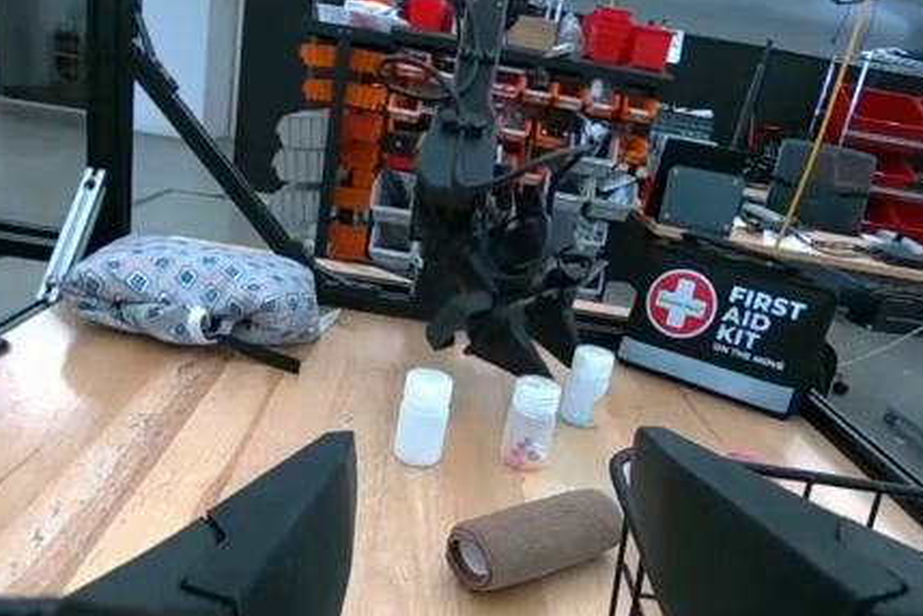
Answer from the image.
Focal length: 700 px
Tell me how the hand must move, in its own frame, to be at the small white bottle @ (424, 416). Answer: Measured from the fingertips in the gripper frame, the small white bottle @ (424, 416) lies 0.01 meters left, 0.16 meters down and 0.32 meters forward.
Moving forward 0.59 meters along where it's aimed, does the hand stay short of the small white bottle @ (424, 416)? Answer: No.
